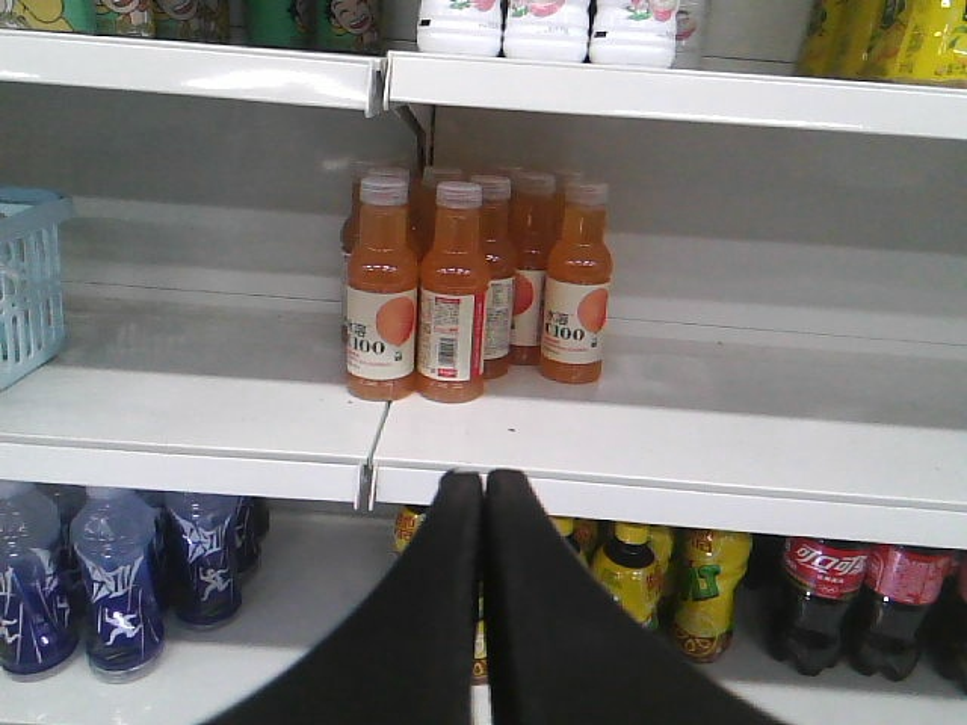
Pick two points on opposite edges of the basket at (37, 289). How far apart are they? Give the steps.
Real size ≈ 16.4 cm
Edges: (37, 189), (37, 366)
Size in pixels = 366 - 189 = 177 px
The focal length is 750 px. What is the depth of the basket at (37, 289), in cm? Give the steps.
Depth = focal length · real size / size in pixels = 750 · 16.4 / 177 = 69.5 cm
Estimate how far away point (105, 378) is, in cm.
68.3
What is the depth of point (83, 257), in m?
0.879
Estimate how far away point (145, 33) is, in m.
0.588
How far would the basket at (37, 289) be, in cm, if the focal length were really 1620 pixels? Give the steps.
Depth = focal length · real size / size in pixels = 1620 · 16.4 / 177 = 150.1 cm
